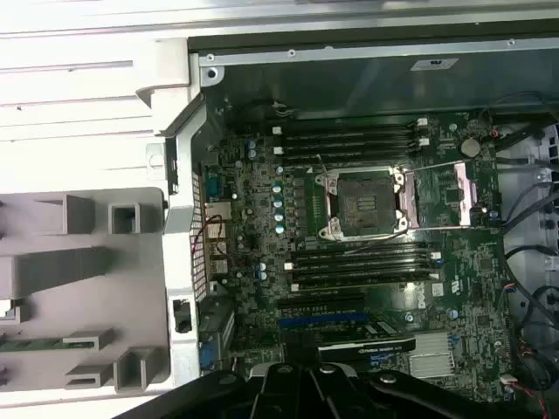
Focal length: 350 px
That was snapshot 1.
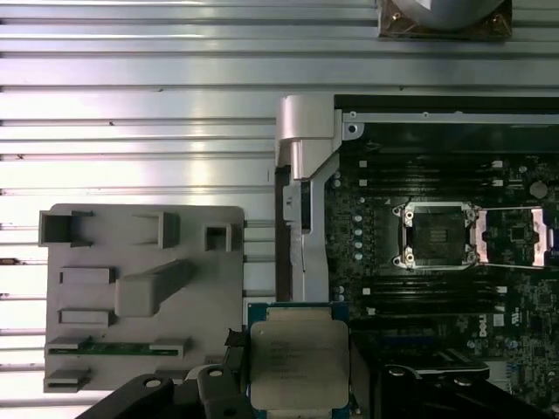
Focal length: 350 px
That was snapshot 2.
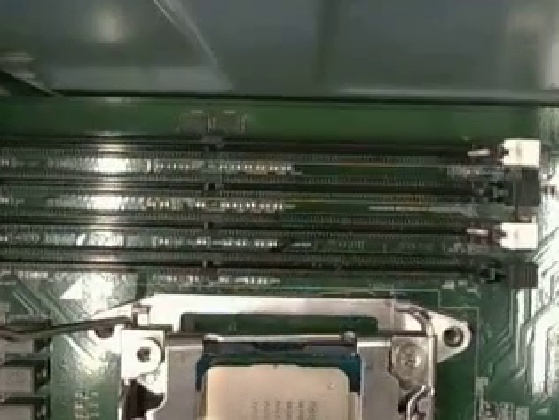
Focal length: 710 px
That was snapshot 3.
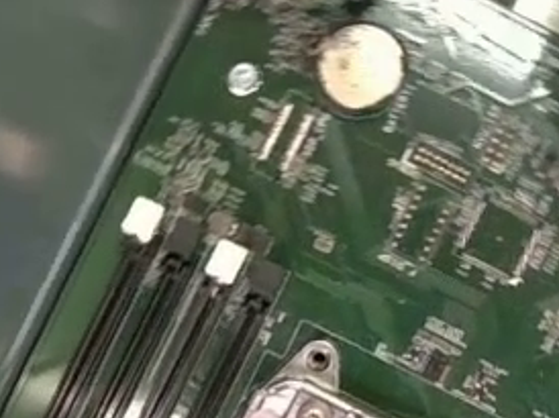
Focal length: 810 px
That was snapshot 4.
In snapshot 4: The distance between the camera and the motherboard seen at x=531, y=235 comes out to 195 millimeters.
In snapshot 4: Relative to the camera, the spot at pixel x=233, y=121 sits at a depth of 200 millimeters.
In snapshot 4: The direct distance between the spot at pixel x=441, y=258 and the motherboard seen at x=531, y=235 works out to 23 millimeters.
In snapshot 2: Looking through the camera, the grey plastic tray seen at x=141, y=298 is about 249 millimeters away.
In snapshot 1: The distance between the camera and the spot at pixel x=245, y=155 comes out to 362 millimeters.
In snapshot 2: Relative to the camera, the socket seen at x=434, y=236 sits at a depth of 382 millimeters.
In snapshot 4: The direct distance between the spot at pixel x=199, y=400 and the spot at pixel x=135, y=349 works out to 20 millimeters.
